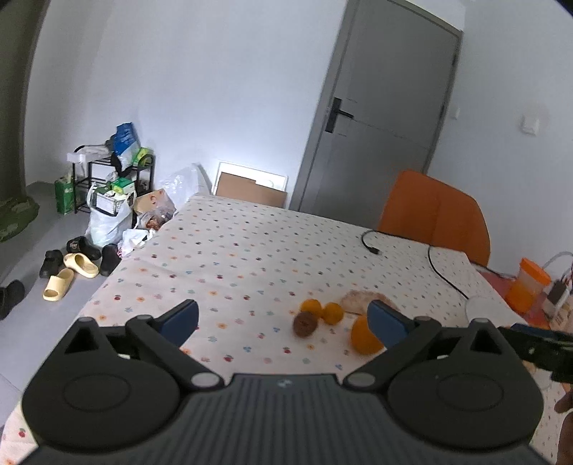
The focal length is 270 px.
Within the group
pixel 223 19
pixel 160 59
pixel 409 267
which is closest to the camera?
pixel 409 267

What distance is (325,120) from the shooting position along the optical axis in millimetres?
1583

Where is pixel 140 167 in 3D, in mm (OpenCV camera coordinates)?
(-950, -469, 1526)

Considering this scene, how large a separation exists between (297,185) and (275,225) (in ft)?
4.357

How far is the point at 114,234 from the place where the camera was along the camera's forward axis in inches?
54.82

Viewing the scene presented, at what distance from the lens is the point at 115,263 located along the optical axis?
1313 mm

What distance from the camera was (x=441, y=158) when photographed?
1.551m

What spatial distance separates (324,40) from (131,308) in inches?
70.72

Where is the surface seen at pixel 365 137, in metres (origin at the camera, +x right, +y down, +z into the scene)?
(0.534, -0.677, 1.629)

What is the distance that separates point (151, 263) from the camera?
0.980 ft

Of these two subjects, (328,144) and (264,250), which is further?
(328,144)

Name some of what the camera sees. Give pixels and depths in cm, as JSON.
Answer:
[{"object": "worktop", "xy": [251, 258], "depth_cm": 37.5}, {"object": "large orange", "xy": [364, 338], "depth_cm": 24.9}, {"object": "white plate", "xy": [484, 308], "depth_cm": 34.3}, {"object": "brown fruit", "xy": [305, 324], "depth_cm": 25.7}]

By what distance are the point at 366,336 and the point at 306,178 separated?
1.591m

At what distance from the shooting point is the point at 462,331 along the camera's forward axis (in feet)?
0.255

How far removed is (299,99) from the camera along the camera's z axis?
5.034 feet

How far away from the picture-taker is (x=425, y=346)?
0.073 metres

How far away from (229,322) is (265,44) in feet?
5.664

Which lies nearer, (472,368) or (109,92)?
(472,368)
